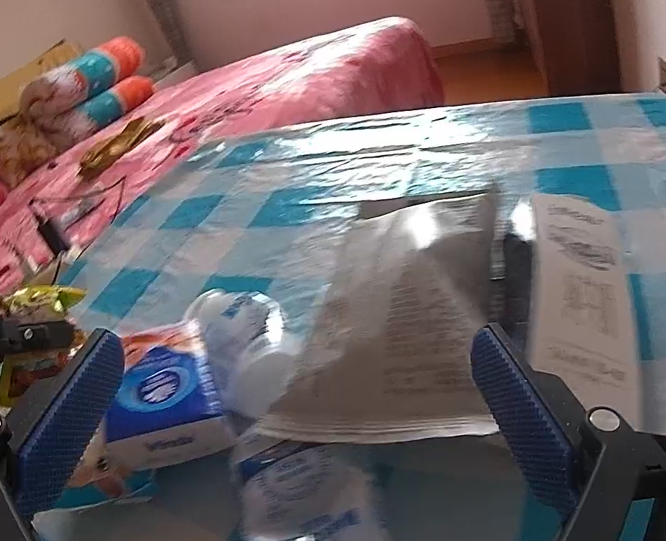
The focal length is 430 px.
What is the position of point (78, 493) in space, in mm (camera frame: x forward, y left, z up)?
(160, 116, -111)

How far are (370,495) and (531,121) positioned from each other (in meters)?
0.33

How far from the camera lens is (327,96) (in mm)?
934

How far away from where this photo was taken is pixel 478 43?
2240mm

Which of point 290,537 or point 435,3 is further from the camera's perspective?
point 435,3

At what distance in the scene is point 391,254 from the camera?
19.0cm

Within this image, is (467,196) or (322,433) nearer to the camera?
(322,433)

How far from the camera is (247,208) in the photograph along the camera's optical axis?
0.38m

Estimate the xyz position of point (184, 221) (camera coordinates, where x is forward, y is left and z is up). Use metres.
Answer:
(0.396, 0.142, 0.045)

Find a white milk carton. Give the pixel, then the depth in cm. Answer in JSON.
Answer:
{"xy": [579, 281], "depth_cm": 15.9}

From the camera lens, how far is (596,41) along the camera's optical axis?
3.848 ft

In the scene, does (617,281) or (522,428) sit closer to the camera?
(522,428)

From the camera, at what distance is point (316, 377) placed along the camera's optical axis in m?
0.18

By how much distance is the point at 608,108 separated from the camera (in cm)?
31.7

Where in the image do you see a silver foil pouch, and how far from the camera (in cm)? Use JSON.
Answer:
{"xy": [410, 309], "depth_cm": 16.6}

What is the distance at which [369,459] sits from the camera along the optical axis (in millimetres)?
176

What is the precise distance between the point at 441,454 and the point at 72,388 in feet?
0.47

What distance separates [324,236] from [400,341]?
161mm

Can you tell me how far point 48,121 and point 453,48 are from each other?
2368 millimetres

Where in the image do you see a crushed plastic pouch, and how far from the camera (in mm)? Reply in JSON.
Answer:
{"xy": [319, 519], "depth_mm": 142}
